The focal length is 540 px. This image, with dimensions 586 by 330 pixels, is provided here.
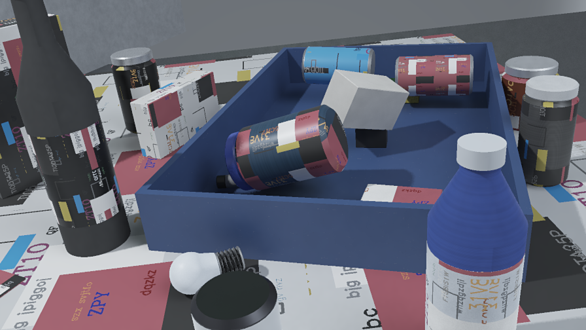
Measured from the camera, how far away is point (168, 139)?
0.85 metres

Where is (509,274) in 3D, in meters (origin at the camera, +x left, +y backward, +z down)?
(-0.143, -0.357, 0.072)

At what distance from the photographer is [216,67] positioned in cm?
129.5

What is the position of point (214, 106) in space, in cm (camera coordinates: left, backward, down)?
(13.8, -94.7, -10.3)

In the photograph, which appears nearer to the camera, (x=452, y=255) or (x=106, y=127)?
(x=452, y=255)

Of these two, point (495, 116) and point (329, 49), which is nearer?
point (495, 116)

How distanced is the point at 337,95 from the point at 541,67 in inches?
11.69

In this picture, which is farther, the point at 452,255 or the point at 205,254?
the point at 205,254

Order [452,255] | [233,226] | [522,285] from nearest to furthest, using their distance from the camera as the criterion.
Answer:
[452,255] < [522,285] < [233,226]

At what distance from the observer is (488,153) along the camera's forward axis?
33.4 centimetres

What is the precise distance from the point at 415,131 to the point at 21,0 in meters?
0.56

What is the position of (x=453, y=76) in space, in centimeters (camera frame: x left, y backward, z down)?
(-25.5, -85.8, -14.0)

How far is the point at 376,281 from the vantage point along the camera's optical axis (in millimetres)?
533

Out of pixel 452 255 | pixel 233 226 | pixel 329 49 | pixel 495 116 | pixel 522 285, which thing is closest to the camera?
pixel 452 255

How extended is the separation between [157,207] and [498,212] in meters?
0.37

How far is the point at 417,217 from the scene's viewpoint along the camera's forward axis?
0.51m

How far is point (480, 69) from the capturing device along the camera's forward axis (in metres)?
1.01

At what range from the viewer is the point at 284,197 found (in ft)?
1.80

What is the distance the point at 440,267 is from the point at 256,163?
31.3 centimetres

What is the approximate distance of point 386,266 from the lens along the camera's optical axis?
544 millimetres

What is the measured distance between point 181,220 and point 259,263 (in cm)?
9.7

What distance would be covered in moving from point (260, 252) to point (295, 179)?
0.356 ft

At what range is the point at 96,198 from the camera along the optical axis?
23.41 inches
